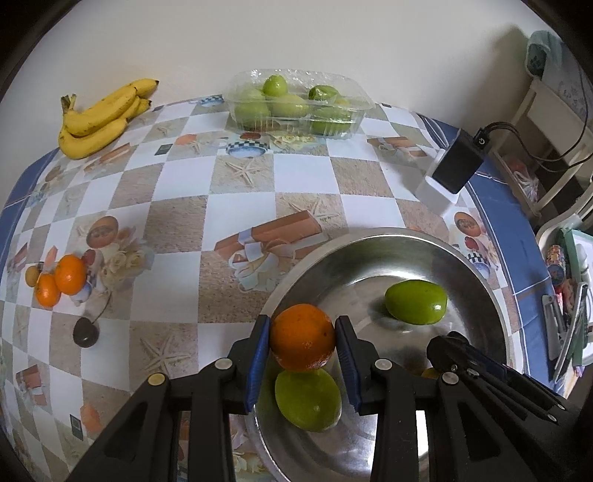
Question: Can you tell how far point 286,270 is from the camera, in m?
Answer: 0.184 m or so.

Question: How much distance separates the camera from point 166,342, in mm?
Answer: The camera is 148 mm from point 166,342.

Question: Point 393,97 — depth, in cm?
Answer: Looks like 33.6 cm.

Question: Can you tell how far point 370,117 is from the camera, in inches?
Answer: Close to 12.4 in.

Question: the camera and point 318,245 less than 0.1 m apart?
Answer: no

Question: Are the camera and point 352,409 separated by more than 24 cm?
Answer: no

